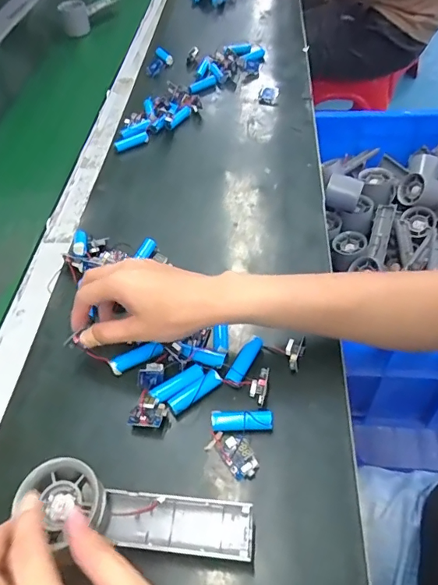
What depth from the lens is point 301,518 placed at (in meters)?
0.349

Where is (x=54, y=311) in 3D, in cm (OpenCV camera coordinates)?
(-17.1, 1.9, 46.9)

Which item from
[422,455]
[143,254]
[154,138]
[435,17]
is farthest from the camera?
[435,17]

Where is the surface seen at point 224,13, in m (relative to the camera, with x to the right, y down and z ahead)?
(0.013, -0.597, 0.938)

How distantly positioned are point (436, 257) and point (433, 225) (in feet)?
0.248

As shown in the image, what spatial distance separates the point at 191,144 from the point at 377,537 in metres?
0.545

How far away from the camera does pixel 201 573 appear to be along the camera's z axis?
339 millimetres

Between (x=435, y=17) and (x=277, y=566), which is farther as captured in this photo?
(x=435, y=17)

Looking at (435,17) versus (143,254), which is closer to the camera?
(143,254)

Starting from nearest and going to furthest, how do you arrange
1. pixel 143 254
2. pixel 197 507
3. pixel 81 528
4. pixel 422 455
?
pixel 81 528, pixel 197 507, pixel 143 254, pixel 422 455

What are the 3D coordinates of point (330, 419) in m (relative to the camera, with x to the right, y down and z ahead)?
(0.094, 0.107, 0.395)

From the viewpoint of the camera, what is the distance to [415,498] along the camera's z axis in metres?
0.511

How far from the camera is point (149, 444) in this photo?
0.391 metres

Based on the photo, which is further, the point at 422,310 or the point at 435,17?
the point at 435,17

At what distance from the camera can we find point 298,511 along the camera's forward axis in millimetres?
352

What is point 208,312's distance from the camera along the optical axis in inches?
14.48

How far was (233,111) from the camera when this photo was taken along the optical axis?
703 millimetres

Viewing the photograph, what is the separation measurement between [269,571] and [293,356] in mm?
161

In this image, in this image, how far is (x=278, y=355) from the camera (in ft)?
1.404

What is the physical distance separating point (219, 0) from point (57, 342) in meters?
0.827

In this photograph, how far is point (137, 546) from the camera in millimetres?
315

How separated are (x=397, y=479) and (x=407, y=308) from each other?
0.286 m

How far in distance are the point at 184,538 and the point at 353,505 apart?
12.9 centimetres
